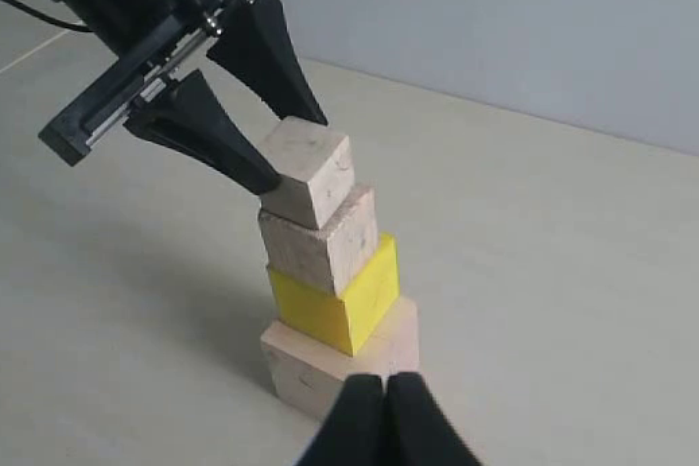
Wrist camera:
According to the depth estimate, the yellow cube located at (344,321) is 412 mm from the camera.
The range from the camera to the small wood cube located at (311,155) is 349 mm.
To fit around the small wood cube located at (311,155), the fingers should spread 52 mm.
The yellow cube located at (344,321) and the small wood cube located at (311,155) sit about 115 mm from each other.
